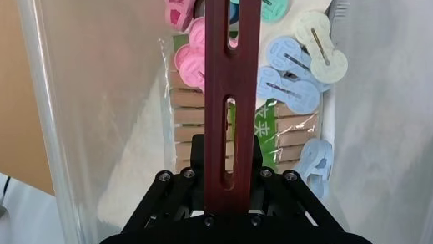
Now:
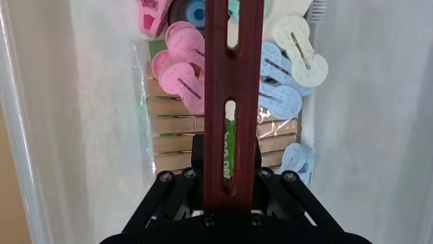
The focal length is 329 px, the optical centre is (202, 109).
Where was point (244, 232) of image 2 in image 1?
on the gripper
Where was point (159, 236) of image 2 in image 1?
on the gripper
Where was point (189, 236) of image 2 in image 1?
on the gripper
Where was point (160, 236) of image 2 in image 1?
on the gripper
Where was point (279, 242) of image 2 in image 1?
on the gripper
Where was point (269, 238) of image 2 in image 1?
on the gripper
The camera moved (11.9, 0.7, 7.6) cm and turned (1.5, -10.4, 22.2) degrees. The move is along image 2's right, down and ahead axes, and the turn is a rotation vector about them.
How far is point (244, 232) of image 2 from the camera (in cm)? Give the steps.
Match in image 1: it moves with the camera, so can't triangulate
Depth by eye ≈ 11.9 cm
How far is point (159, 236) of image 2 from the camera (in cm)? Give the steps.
Match in image 1: it moves with the camera, so can't triangulate
Depth by eye ≈ 11.8 cm
